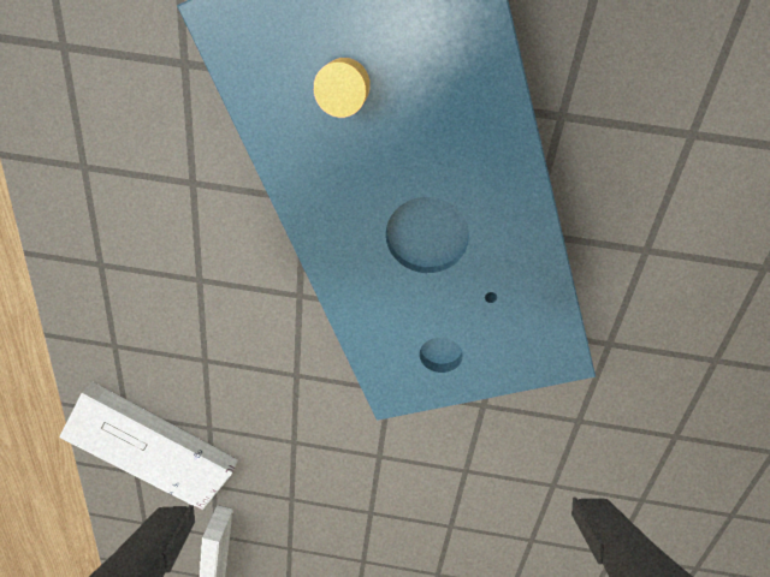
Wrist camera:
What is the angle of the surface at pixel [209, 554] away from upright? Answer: 88°
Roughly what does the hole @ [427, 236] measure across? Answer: 3 centimetres
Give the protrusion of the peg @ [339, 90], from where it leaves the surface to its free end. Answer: 1 centimetre
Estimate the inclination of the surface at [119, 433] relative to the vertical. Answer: 90°
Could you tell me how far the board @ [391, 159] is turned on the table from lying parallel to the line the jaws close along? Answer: 70°
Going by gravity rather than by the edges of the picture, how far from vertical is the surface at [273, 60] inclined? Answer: 90°
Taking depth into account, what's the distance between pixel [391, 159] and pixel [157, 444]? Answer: 18 centimetres
